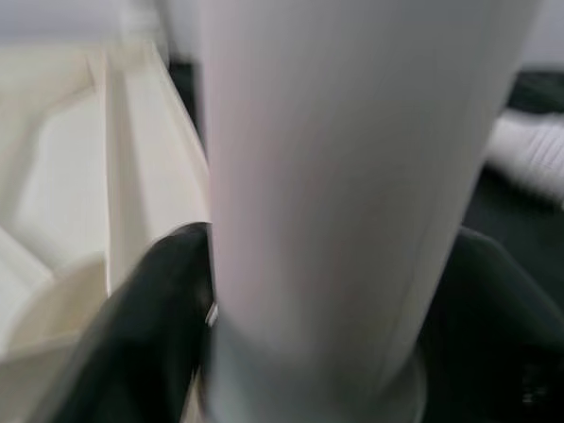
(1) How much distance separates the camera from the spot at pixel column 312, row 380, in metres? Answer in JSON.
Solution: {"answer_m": 0.063}
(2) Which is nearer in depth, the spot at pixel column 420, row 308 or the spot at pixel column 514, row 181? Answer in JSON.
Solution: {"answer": "spot at pixel column 420, row 308"}
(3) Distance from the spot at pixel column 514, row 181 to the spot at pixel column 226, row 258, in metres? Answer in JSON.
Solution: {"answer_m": 0.268}
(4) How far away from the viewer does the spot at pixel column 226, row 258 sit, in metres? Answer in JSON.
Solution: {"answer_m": 0.061}
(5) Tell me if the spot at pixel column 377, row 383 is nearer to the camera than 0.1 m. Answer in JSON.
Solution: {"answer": true}
